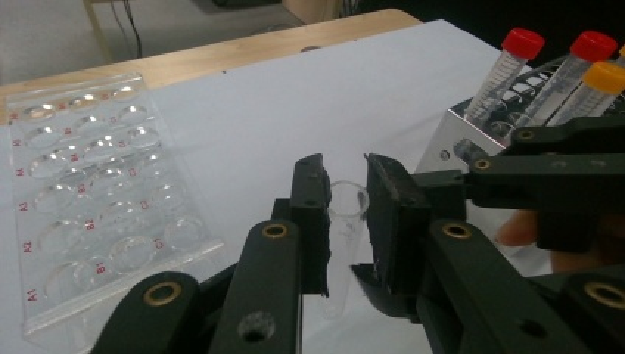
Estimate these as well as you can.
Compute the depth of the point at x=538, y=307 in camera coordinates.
In this image, the depth of the point at x=538, y=307 is roughly 0.050 m.
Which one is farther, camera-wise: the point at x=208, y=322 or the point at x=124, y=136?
Of the pair the point at x=208, y=322 and the point at x=124, y=136, the one farther out is the point at x=124, y=136.
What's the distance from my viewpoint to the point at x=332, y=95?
Relative to the camera, the point at x=332, y=95 sits at a depth of 0.360 m.
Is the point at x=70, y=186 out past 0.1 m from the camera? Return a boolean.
true
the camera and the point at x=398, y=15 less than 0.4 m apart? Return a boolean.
false
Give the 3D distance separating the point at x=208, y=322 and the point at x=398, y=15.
The vector from the point at x=208, y=322 to the point at x=398, y=15 has a length of 0.639 m.
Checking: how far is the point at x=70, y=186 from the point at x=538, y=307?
The estimated distance from the point at x=538, y=307 to the point at x=70, y=186 is 0.194 m.
